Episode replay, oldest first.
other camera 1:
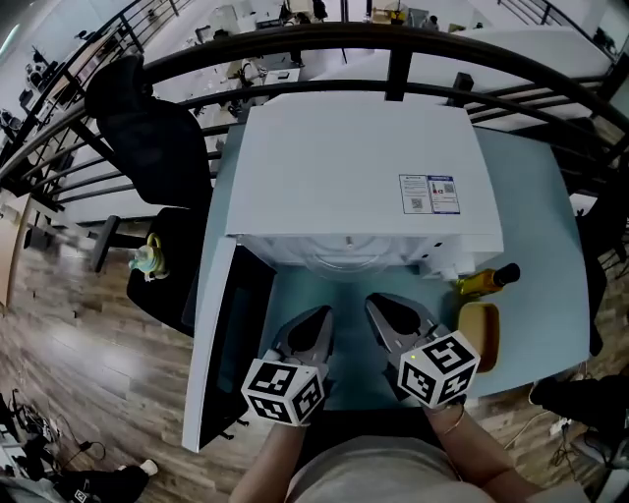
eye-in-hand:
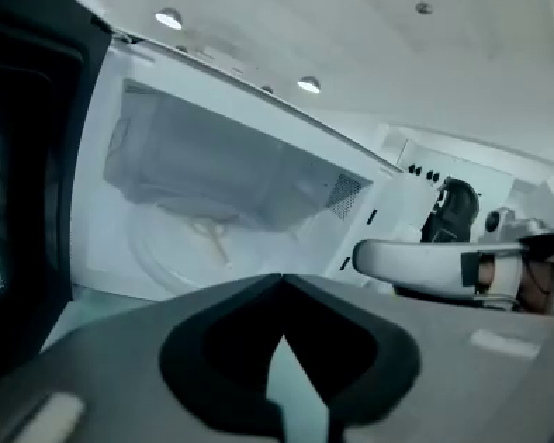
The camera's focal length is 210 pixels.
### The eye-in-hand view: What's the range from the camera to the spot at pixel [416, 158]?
440.9 cm

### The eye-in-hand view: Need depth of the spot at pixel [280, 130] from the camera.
16.8 cm

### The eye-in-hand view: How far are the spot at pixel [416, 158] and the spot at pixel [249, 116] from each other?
562.3 cm

